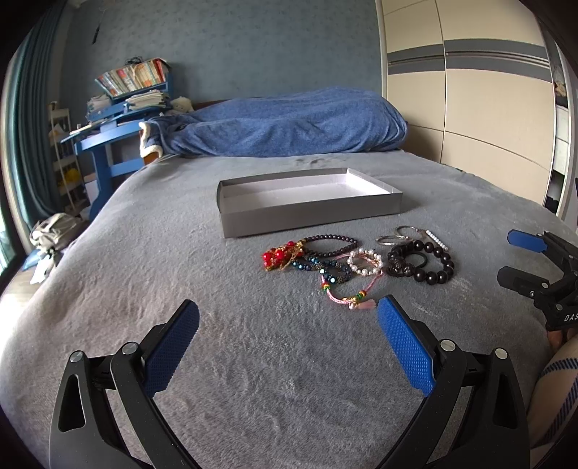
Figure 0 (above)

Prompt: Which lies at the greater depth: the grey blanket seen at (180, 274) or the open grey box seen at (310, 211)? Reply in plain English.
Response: The open grey box is more distant.

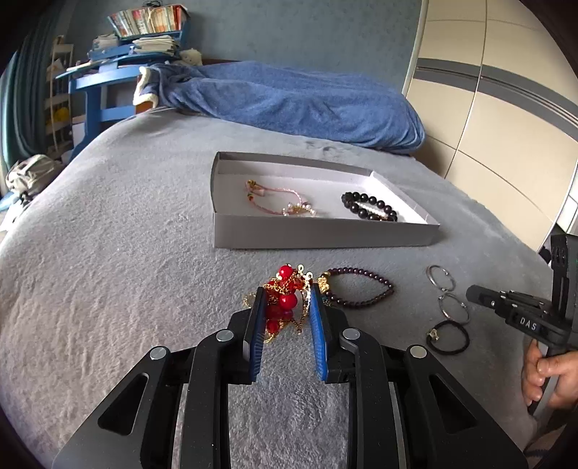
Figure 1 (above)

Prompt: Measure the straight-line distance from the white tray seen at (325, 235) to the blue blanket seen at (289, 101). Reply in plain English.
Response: About 83.3 centimeters.

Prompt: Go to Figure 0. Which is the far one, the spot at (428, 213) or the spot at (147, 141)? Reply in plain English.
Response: The spot at (147, 141) is more distant.

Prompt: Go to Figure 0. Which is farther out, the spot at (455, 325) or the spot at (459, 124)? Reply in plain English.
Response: That's the spot at (459, 124).

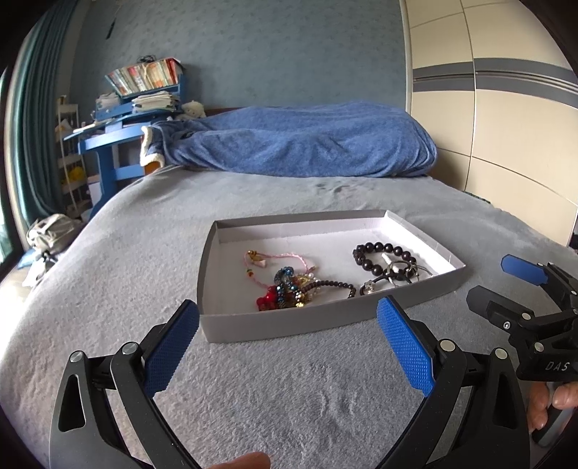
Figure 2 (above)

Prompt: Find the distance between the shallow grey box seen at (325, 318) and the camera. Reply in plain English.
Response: I'd estimate 17.2 centimeters.

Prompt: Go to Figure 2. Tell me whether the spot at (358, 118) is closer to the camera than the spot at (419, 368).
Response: no

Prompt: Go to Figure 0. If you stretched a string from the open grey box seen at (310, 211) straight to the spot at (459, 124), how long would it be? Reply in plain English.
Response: 155.6 centimeters or so.

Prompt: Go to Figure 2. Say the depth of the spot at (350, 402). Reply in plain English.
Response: 12.0 centimeters from the camera.

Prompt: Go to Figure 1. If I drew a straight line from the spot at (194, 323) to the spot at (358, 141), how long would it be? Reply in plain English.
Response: Close to 98.0 centimeters.

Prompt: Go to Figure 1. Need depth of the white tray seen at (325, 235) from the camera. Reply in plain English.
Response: Its depth is about 20.8 centimeters.

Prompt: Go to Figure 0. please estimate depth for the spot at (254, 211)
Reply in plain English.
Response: Somewhere near 27.3 centimeters.

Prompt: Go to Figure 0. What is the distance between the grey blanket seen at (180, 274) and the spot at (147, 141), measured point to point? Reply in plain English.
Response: That's roughly 92.9 centimeters.

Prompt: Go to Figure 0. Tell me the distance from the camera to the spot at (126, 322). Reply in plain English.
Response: It's about 15.7 centimeters away.

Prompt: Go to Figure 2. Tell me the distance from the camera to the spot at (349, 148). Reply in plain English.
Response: Approximately 91.0 centimeters.

